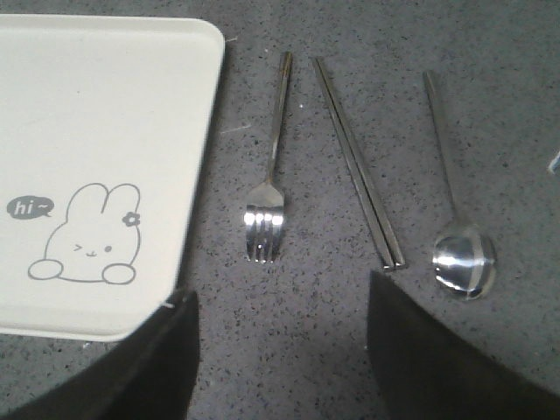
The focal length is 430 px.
I'm the arm. In my wrist camera, how far is the tray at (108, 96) above or below where I'm pointing? In cm, please. Just the number. Use signs: + is down.
-3

Does the hand's line of travel pass the fork at a distance of 3 centimetres or less? Return a boolean.
False

need to line the fingers up with the tray, which way, left or right?
left

Relative to my gripper, is the spoon on the left or the right?
right

